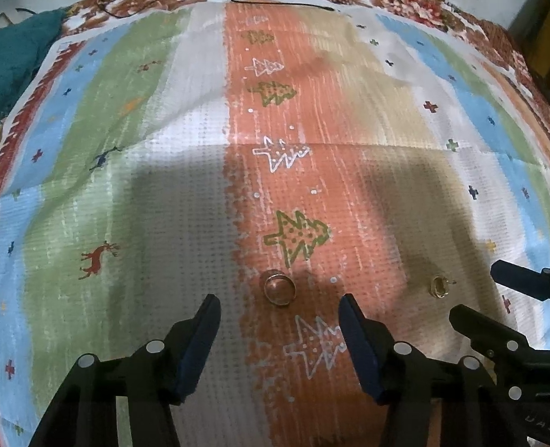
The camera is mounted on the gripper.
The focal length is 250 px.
1. Which is nearest the camera out of the spot at pixel x=345, y=159 and the spot at pixel x=132, y=368?
spot at pixel x=132, y=368
2. What depth would a depth sensor at the camera report for the spot at pixel x=325, y=184 (centimeters)? No need to be exact. Just the number.
18
3. Please report the distance between the lens and the spot at pixel x=376, y=390. I need it in centimeters. No need to be exact. Just the number.
6
